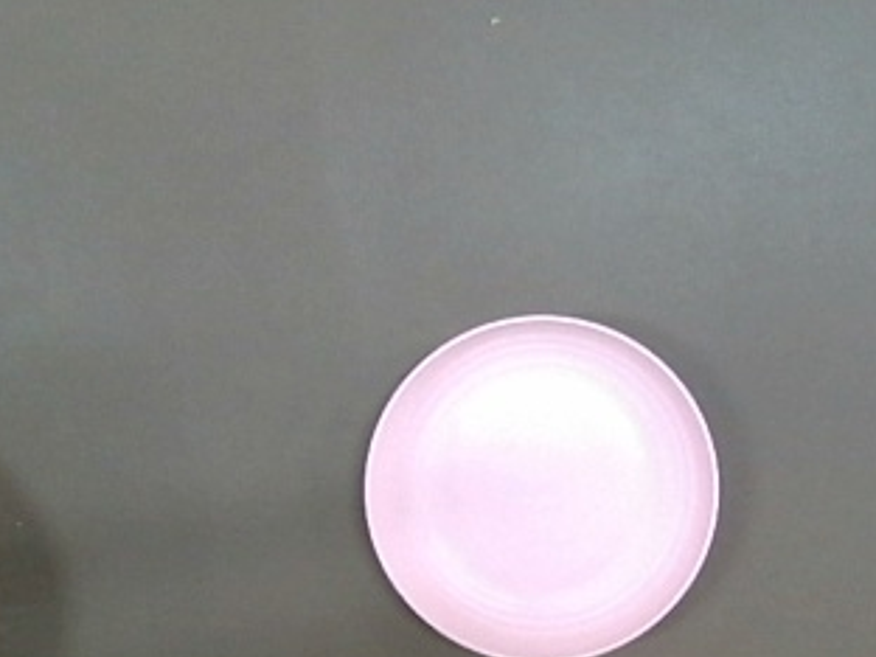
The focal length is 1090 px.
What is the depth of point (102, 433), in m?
0.620
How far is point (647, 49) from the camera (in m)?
0.599
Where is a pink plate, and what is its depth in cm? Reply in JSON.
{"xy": [540, 481], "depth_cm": 62.0}
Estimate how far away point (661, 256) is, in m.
0.613
